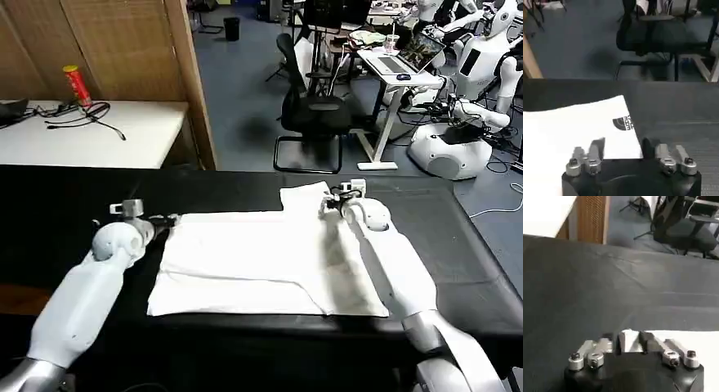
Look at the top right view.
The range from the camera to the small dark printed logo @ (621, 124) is 23 centimetres.
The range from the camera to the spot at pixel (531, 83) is 31 centimetres.
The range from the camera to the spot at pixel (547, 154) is 21 centimetres.
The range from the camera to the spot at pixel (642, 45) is 122 centimetres.
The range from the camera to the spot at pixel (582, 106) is 26 centimetres.
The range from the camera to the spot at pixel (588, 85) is 30 centimetres.
